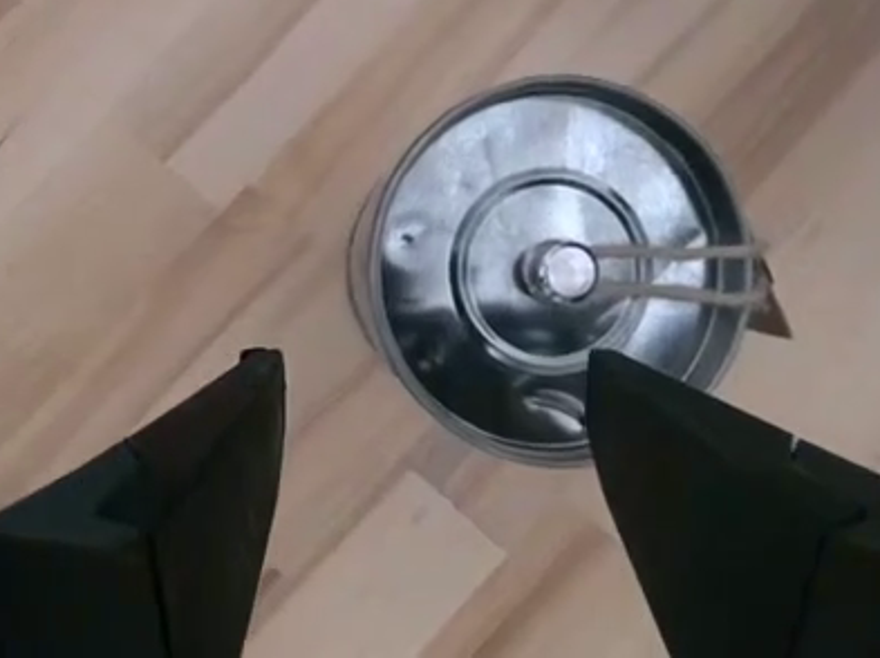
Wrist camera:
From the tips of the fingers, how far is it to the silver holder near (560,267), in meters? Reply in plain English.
The distance separating the silver holder near (560,267) from the fingertips is 0.041 m.
